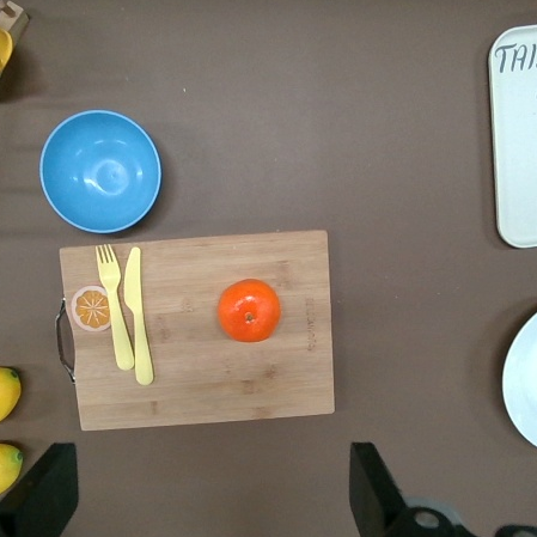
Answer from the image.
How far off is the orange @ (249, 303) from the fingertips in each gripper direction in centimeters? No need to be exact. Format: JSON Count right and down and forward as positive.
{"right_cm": 2, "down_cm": 0, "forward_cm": 36}
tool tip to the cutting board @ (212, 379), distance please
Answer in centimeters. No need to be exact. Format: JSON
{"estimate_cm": 43}
